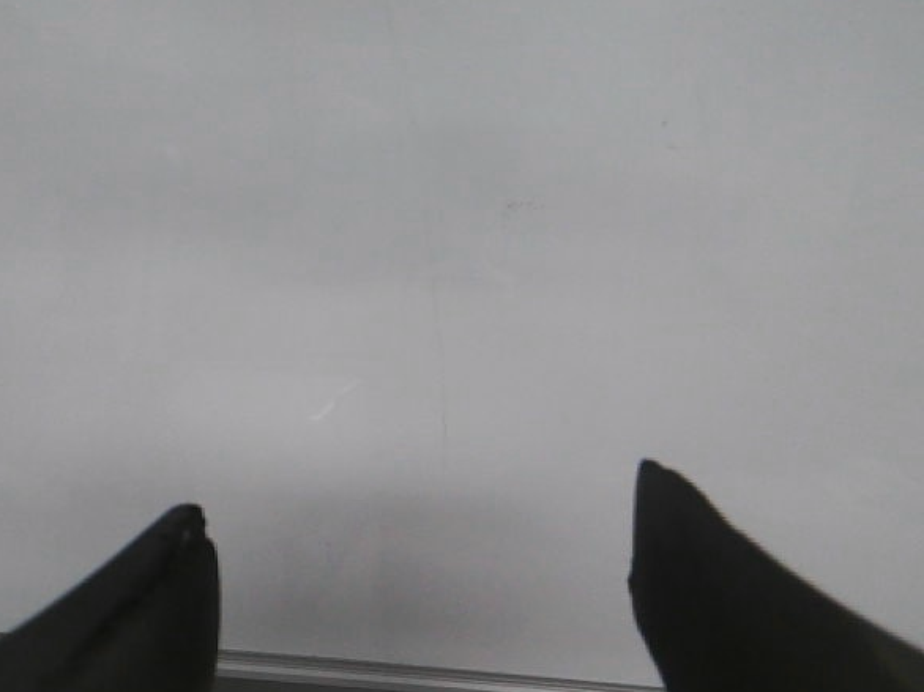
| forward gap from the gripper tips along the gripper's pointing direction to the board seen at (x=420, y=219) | 6.7in |
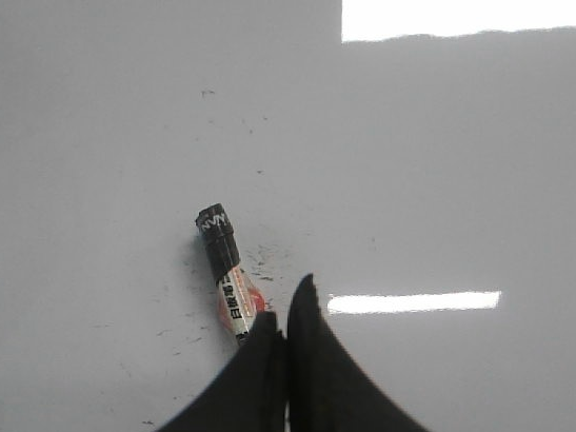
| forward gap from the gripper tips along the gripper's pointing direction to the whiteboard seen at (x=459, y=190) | 9.3in |
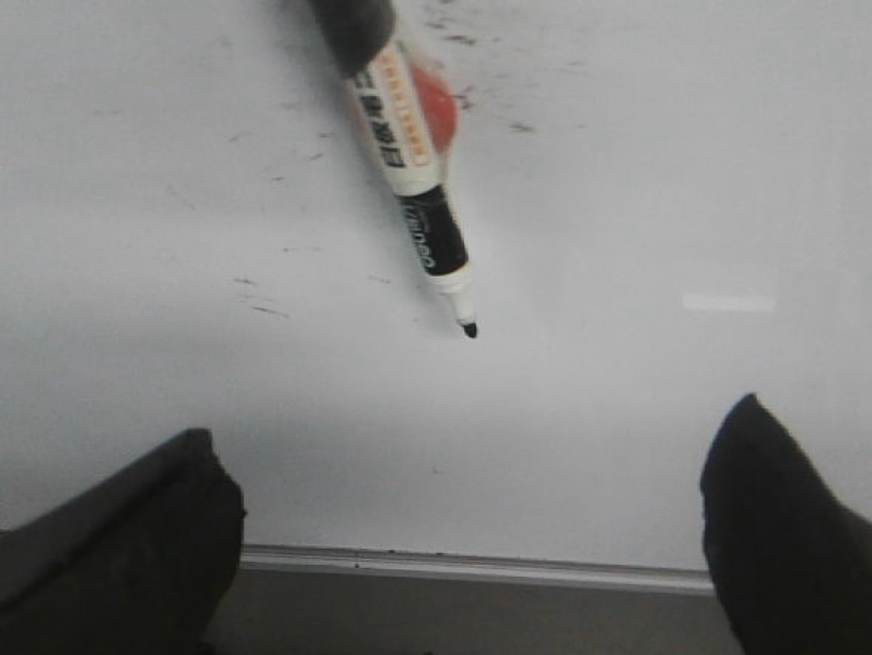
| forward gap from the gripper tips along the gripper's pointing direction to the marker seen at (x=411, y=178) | 4.1in |
